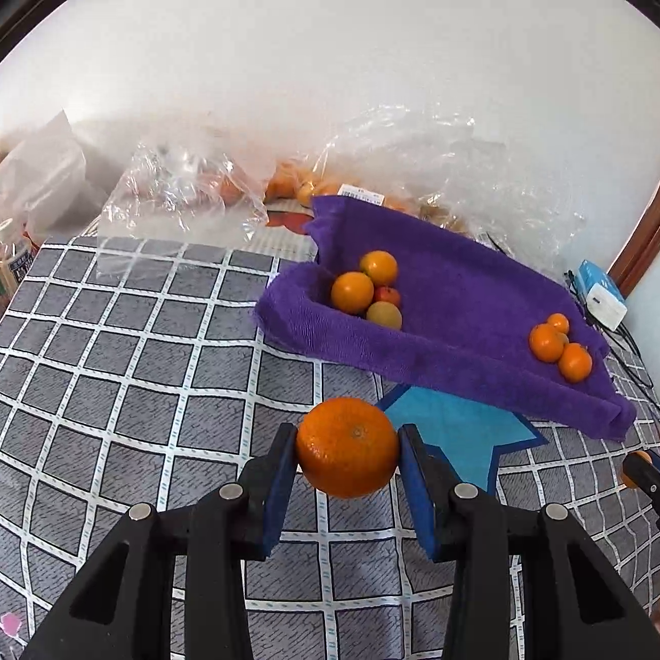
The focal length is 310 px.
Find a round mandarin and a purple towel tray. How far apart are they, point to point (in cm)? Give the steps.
Round mandarin: pixel (348, 457), depth ≈ 10.0 cm
Purple towel tray: pixel (454, 310), depth ≈ 28.8 cm
Gap across the image ≈ 12.8 cm
Depth gap = 28.8 − 10.0 = 18.8 cm
Total distance = √(gap across the image² + depth gap²) = √(12.8² + 18.8²) = 22.7 cm
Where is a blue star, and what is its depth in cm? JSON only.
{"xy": [459, 437], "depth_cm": 20.2}
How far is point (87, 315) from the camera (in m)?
0.176
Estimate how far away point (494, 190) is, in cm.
37.8
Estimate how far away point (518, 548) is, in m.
0.061
